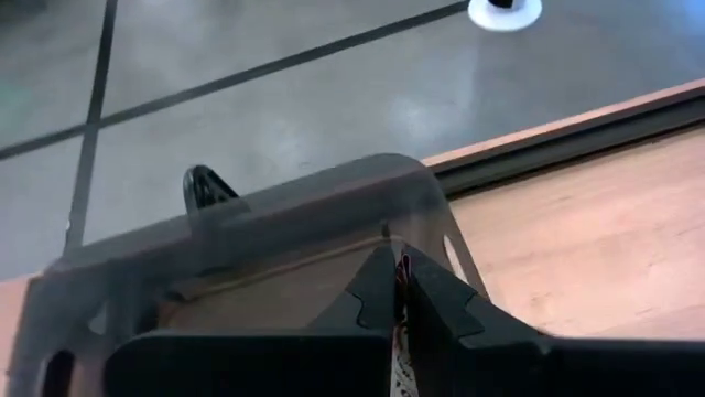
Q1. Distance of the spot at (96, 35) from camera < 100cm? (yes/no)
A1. No

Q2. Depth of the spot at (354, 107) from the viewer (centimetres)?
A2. 137.6cm

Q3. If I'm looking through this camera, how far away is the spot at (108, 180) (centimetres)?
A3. 142.1cm

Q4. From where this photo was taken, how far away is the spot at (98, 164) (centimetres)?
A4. 146.9cm

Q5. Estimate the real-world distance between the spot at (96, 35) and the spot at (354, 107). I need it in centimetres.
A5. 157.9cm

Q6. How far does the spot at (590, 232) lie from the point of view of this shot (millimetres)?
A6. 217mm

